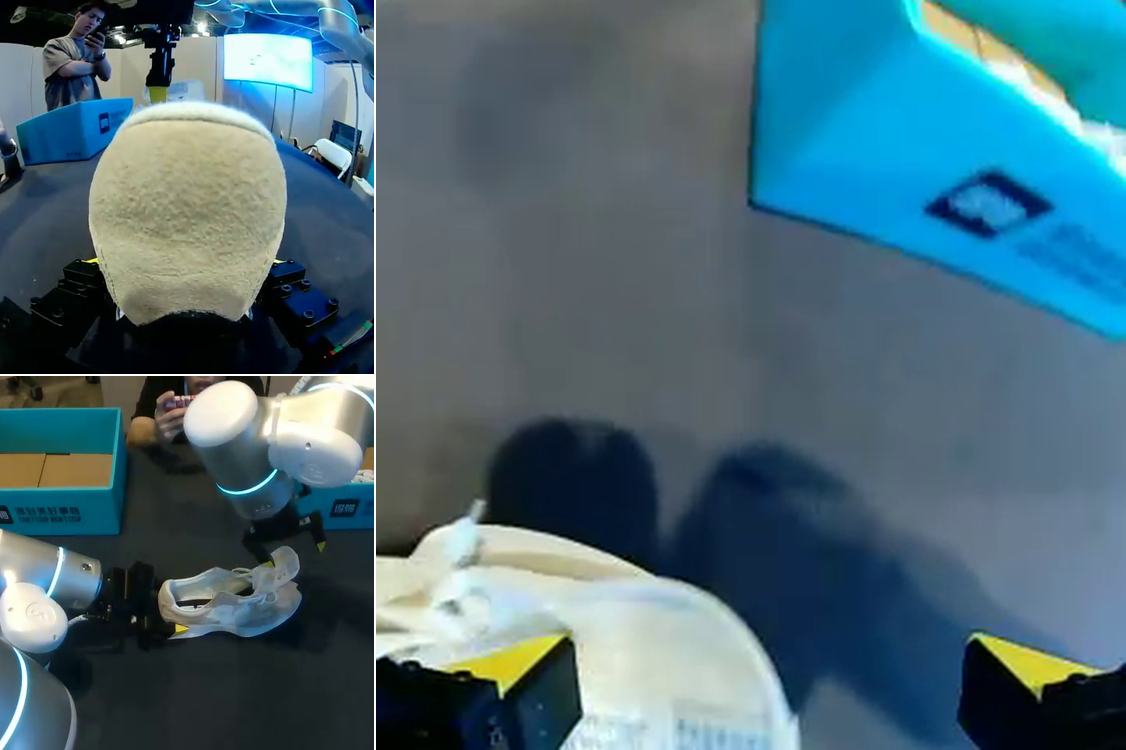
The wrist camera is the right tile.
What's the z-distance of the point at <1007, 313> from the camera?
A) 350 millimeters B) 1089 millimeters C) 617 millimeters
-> A)
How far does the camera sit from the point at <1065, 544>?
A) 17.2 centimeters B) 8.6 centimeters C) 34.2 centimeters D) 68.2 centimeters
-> C)
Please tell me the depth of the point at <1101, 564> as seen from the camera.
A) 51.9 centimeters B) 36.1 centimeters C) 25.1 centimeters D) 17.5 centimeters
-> B)
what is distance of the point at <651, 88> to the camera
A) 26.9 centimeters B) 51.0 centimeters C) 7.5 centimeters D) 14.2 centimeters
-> A)
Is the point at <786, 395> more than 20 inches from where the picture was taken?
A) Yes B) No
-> B)
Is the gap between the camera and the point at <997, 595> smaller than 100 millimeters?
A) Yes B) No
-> B)
